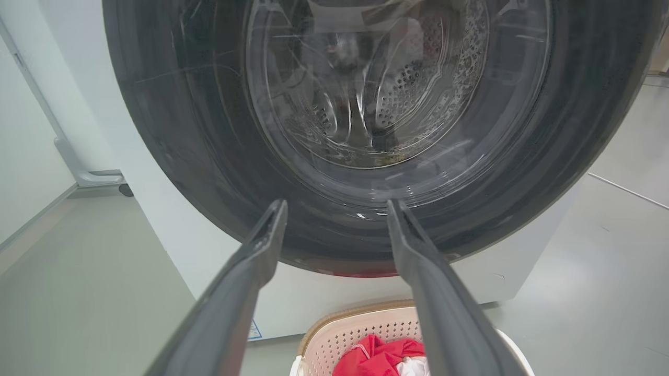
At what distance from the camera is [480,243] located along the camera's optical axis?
0.356 metres

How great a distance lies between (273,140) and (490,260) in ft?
1.355

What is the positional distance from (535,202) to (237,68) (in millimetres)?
388

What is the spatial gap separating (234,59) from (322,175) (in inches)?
6.08

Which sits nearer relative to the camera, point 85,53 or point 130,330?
point 85,53

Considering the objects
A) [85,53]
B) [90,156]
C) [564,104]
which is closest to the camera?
[85,53]

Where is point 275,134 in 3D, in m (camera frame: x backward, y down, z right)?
(-0.279, -0.072, -0.065)

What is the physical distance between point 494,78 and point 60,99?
48.57 inches

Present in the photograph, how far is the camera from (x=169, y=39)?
0.633 feet

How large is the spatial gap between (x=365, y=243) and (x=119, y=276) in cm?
70.6

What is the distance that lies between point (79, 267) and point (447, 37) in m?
1.002

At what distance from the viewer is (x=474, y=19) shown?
0.249m

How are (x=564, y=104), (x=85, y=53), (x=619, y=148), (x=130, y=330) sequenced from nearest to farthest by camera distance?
1. (x=85, y=53)
2. (x=564, y=104)
3. (x=130, y=330)
4. (x=619, y=148)

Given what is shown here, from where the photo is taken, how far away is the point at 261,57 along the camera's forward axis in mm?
232

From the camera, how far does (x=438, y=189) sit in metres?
0.339

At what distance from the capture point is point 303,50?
24.9cm

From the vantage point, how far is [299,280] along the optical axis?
410mm

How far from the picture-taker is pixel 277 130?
27.9cm

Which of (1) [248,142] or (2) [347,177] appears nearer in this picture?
(1) [248,142]

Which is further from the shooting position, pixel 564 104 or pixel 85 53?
pixel 564 104

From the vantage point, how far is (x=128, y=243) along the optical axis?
75.5 cm

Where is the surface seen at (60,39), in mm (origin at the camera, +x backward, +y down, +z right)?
(-204, -142, -242)

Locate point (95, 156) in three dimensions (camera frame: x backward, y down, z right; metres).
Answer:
(-0.944, -0.170, -0.927)
